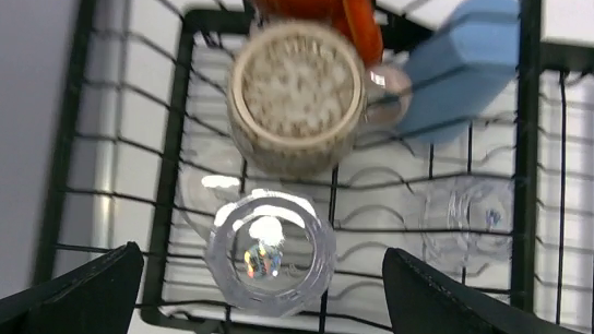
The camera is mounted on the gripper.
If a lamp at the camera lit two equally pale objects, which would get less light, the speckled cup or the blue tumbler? the blue tumbler
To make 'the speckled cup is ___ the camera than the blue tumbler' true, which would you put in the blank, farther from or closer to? closer to
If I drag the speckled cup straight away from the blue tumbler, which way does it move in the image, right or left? left
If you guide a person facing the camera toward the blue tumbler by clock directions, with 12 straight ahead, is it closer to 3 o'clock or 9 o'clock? 9 o'clock
